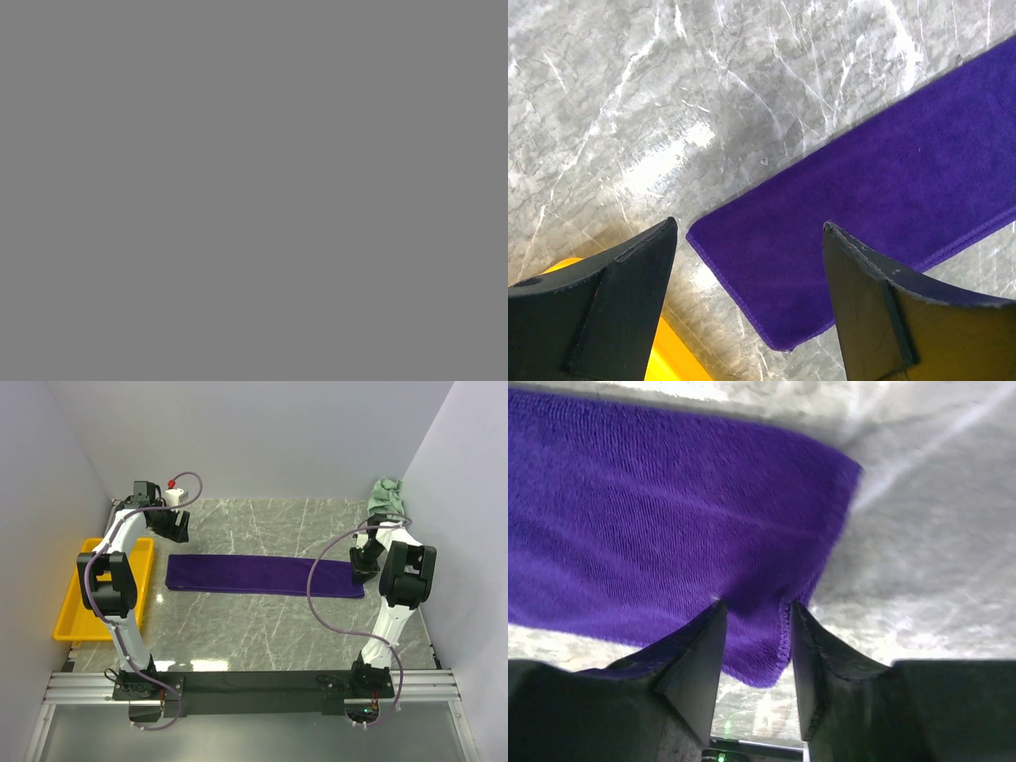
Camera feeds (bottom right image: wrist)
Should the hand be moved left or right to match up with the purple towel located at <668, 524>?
left
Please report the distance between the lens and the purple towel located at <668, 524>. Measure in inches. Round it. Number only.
5
